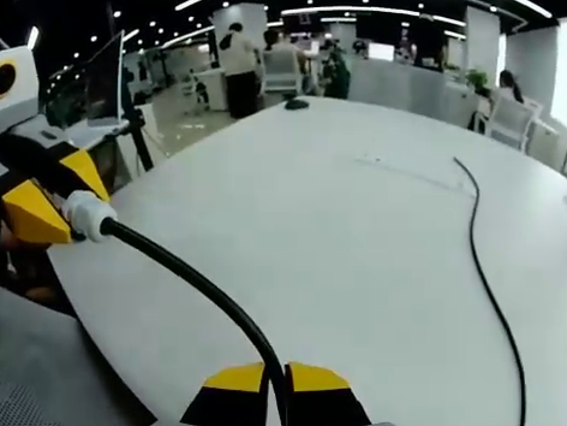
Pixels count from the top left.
depth to pixel column 121, row 422 (mm): 148
direct distance pixel column 195, row 248–pixel column 126, row 122 (mm): 410
deeper of pixel column 88, row 107 and pixel column 89, row 288: pixel column 88, row 107
pixel column 195, row 248 camera range (mm): 356
pixel column 121, row 422–pixel column 88, row 107 distance (mm): 890
pixel column 257, row 305 distance from lens (mm): 274
